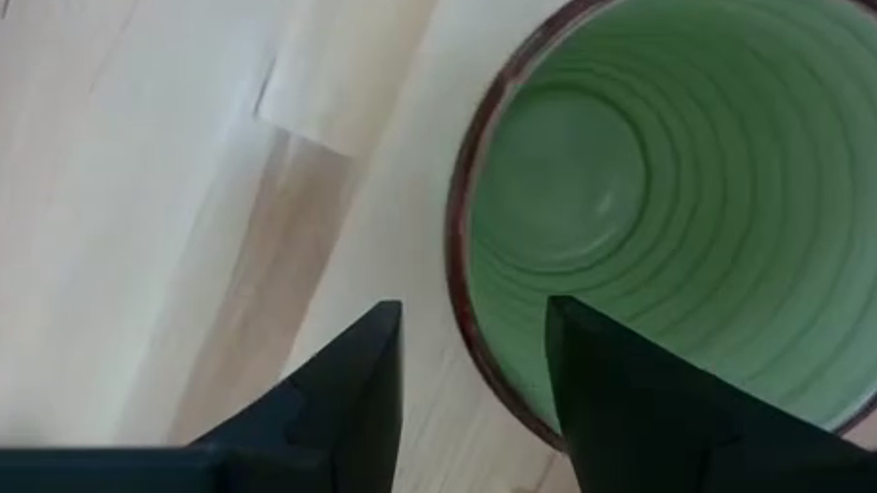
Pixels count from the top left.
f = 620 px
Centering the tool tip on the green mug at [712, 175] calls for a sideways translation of 69 mm right.
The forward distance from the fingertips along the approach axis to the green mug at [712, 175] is 63 mm.
